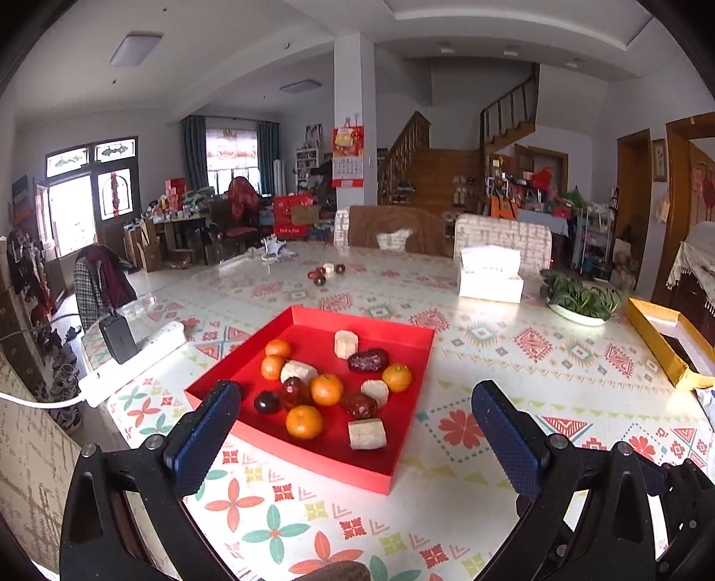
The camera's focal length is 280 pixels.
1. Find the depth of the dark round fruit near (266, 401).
26.6 centimeters
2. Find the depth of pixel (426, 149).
426.3 centimeters
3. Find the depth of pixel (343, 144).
251.1 centimeters
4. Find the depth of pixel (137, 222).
348.7 centimeters
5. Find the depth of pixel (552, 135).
318.9 centimeters
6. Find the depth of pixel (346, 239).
116.3 centimeters
